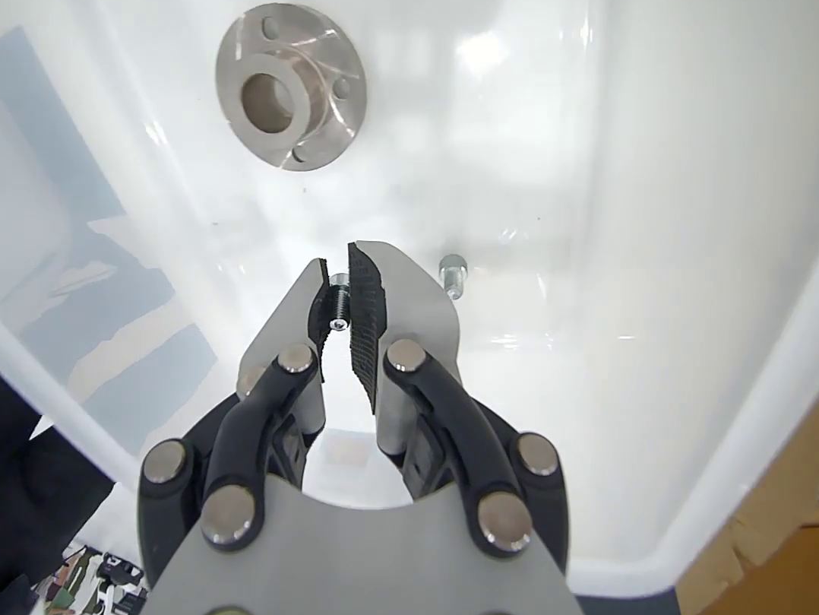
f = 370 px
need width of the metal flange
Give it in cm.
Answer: 4.9
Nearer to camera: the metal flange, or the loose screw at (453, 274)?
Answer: metal flange
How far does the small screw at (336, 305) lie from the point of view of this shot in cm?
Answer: 12.0
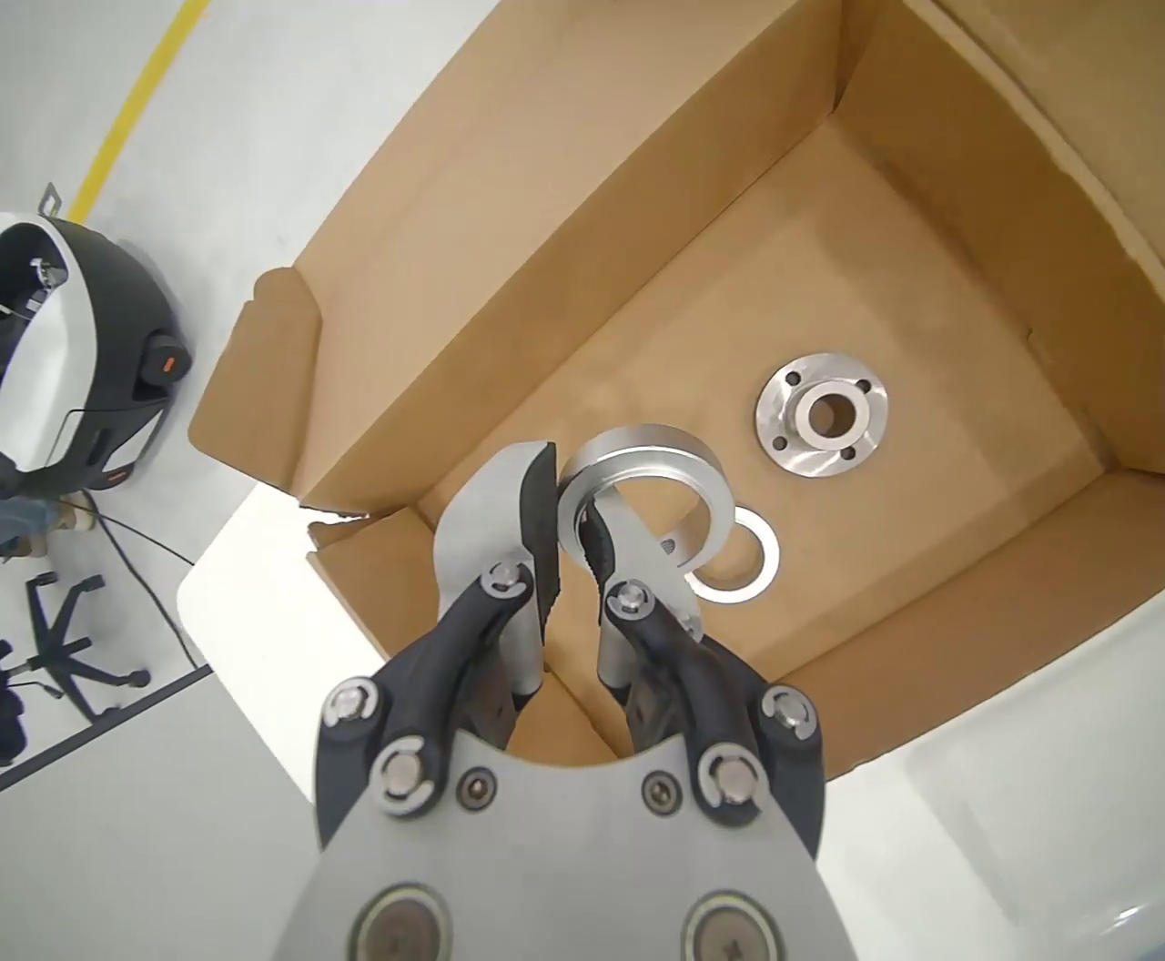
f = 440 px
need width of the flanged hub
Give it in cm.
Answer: 5.7
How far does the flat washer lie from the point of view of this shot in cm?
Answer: 20.7
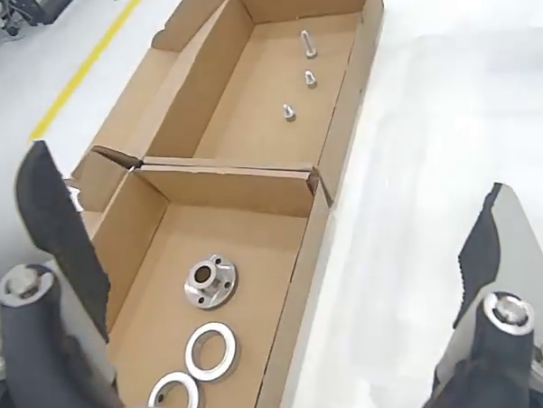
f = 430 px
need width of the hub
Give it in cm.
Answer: 4.9
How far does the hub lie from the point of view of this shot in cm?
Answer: 41.4
